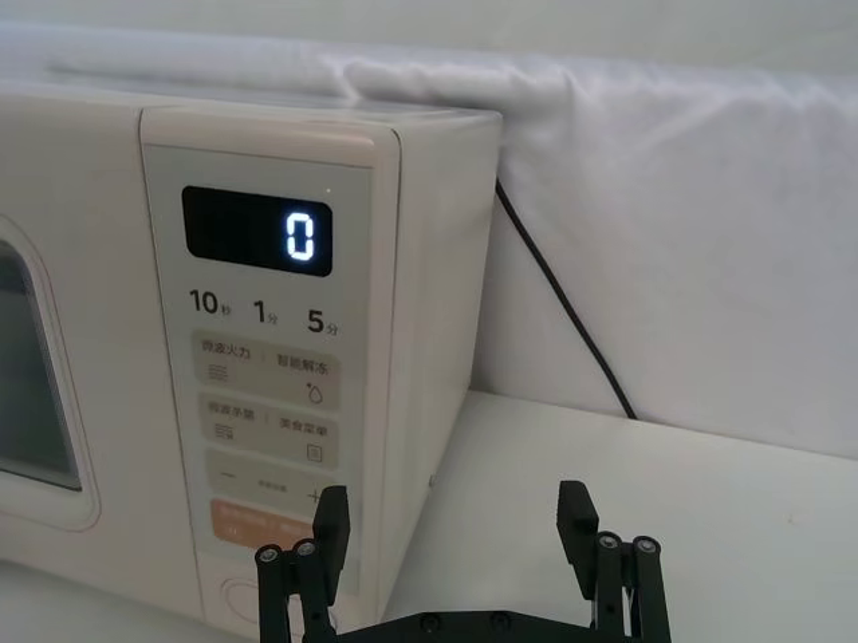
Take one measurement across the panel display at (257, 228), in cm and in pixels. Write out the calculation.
Actual size: about 2.3 cm
Edge pixels: (253, 264), (261, 196)
Size in pixels = sqrt((261 - 253)^2 + (264 - 196)^2) = 68 px
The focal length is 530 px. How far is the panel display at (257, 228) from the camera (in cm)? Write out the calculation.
Depth = focal length * actual size / size in pixels = 530 * 2.3 / 68 = 17.9 cm
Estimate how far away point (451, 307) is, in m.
0.324
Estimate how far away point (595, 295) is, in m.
0.455
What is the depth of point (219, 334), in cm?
18.9
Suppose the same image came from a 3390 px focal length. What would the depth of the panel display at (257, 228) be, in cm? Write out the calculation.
Depth = focal length * actual size / size in pixels = 3390 * 2.3 / 68 = 114.7 cm
